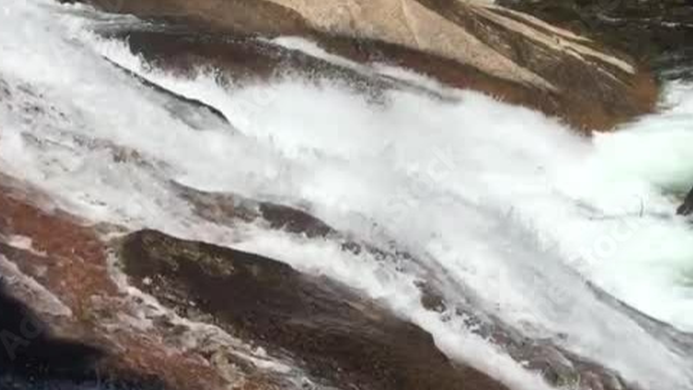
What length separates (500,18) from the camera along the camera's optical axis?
42.4 feet

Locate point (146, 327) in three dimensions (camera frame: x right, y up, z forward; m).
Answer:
(-0.85, -0.57, 5.16)

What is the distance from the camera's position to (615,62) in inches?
527

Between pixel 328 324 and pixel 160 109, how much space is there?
117 inches

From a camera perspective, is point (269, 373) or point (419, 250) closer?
point (269, 373)

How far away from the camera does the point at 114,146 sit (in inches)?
283

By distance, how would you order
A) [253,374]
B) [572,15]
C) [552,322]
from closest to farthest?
[253,374]
[552,322]
[572,15]

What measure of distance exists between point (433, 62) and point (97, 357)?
7488mm

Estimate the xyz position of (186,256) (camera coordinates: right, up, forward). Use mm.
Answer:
(-760, -293, 5784)

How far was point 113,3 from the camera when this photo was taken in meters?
11.5

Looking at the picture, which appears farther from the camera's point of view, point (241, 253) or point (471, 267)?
point (471, 267)

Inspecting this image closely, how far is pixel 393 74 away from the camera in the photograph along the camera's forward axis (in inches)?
455

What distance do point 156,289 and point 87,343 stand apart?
2.10ft

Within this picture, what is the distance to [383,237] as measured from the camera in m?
7.29

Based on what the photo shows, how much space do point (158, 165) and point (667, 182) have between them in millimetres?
5567

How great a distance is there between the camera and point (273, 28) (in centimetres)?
1156

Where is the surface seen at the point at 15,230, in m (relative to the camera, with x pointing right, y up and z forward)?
(-1.53, -0.16, 5.53)

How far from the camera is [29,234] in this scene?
218 inches

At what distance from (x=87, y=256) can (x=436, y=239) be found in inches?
111

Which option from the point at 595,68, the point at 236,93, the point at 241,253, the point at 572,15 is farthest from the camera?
the point at 572,15

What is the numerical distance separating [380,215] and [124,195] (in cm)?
191

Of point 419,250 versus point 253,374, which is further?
point 419,250

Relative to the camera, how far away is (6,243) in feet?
17.7
